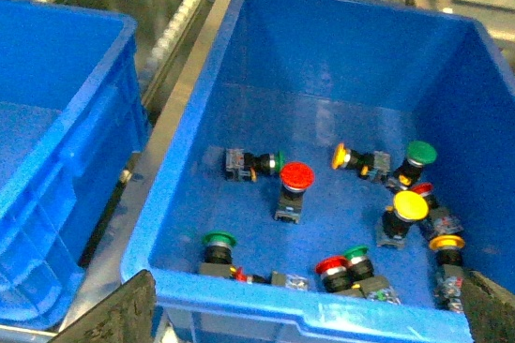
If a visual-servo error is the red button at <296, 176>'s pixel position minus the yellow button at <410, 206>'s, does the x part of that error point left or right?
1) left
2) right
1
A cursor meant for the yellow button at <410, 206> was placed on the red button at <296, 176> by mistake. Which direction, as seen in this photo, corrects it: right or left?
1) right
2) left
1
